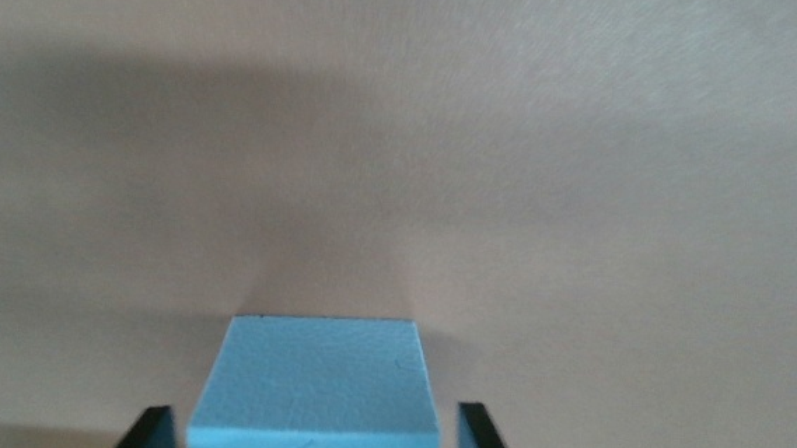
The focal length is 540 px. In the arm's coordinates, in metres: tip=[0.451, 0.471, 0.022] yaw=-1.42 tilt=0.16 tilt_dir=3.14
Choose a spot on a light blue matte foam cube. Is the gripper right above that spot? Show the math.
Light blue matte foam cube: at (313, 433)
Going straight down, the gripper lands at: (316, 419)
Gap right in the image ≈ 0.003 m
Gap up in the image ≈ 0.023 m, after correcting for the viewing angle (in raw pixels, the point is below the landing spot)
Image right, in the arm's axes = (cos(yaw), sin(yaw)) = (cos(-1.42), sin(-1.42)) = (0.150, -0.989)
Image up, in the arm's axes = (-sin(yaw), cos(yaw)) = (0.989, 0.150)
Move = gap right × image right + gap up × image up = 0.003 × (0.150, -0.989) + 0.023 × (0.989, 0.150) = (0.023, 0.000) m
New position = tip + move = (0.451, 0.471) + (0.023, 0.000) = (0.474, 0.471) m
Length of the move = √(0.023² + 0.000²) = 0.023 m
Lined up (within 0.02 m)? 0.023 ≥ 0.02, so no
